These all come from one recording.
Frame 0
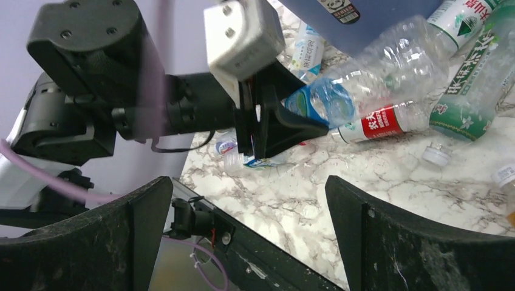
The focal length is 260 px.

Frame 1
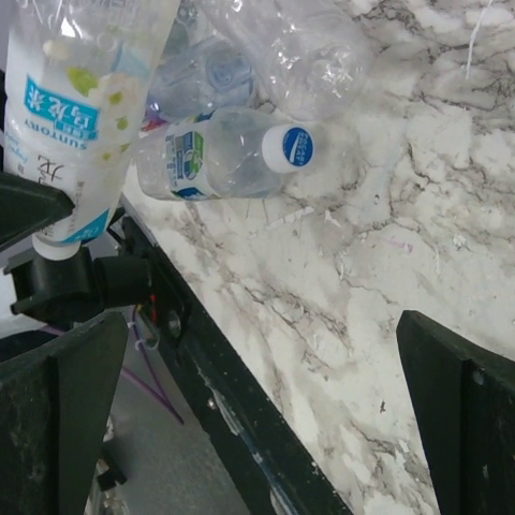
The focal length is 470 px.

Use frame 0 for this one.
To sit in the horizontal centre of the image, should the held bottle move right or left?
Left.

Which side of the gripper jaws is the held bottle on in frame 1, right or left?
Left.

